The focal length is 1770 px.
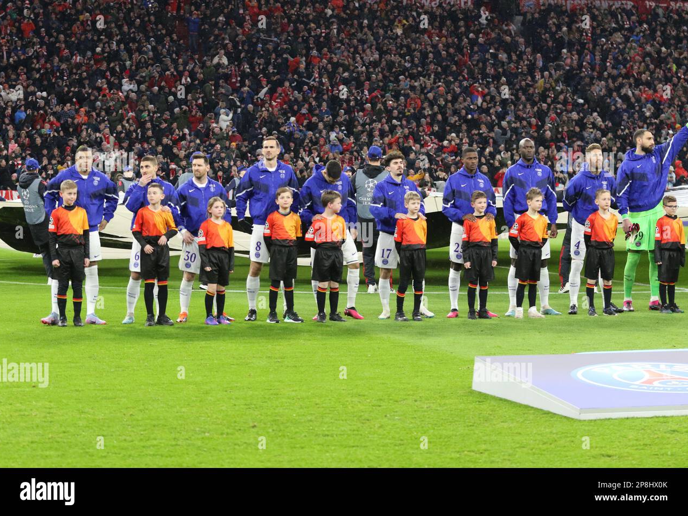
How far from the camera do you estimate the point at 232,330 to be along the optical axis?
17.6 m

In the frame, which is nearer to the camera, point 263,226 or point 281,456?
point 281,456

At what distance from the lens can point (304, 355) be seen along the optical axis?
14773mm

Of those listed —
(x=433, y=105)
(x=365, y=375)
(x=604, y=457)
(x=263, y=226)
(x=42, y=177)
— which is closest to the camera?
(x=604, y=457)

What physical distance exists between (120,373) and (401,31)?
140 ft

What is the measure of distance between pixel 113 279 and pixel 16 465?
62.2 ft

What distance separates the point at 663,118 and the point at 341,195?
1398 inches

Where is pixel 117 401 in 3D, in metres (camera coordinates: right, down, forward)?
(-1.48, 0.93, 11.52)

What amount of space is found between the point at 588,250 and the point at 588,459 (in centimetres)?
1128

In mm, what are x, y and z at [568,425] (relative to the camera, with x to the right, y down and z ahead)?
(1308, 973, 10289)

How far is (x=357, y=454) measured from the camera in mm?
9125

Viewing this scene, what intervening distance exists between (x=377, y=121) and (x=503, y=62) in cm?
818

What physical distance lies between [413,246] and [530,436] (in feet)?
29.6

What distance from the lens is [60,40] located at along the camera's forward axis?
48.4 m

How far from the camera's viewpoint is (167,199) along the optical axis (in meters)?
19.0

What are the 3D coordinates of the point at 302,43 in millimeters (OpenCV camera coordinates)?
(-1219, -6377, 52500)

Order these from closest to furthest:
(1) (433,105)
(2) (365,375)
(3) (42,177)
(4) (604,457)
(4) (604,457) < (2) (365,375) < (3) (42,177) < (1) (433,105)

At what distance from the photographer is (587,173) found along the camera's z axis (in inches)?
839

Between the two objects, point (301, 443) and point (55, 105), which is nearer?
point (301, 443)

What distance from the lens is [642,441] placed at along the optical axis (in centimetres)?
953

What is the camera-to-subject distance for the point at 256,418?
10.6 meters

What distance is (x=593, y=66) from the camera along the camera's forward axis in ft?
186

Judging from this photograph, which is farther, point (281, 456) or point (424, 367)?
point (424, 367)
